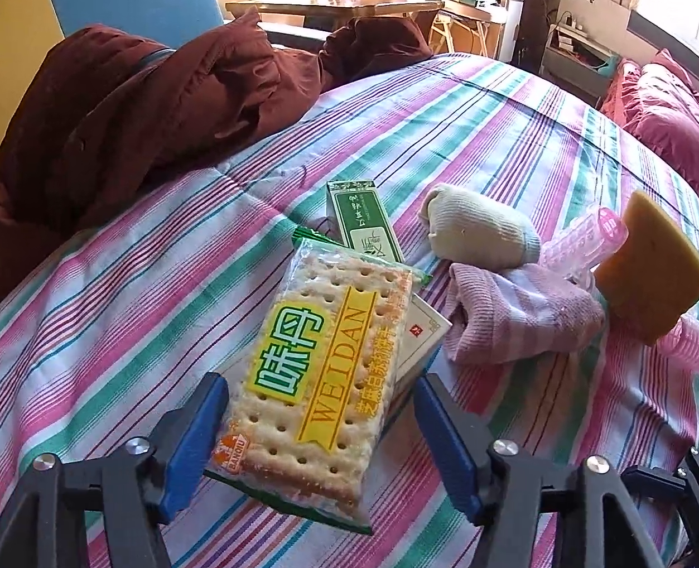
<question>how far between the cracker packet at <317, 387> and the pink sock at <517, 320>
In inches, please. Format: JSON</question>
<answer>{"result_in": 4.1}</answer>
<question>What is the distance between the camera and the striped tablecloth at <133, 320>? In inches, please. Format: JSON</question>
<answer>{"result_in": 7.1}</answer>
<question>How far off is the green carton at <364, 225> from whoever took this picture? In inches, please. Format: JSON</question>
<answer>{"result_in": 7.6}</answer>
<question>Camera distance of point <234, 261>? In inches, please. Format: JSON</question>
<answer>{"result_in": 8.3}</answer>
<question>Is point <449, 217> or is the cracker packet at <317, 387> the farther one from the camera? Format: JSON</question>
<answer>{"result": "point <449, 217>"}</answer>
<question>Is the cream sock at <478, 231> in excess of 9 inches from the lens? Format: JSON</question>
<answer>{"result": false}</answer>
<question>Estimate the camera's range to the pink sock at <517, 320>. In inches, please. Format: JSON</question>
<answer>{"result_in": 5.9}</answer>
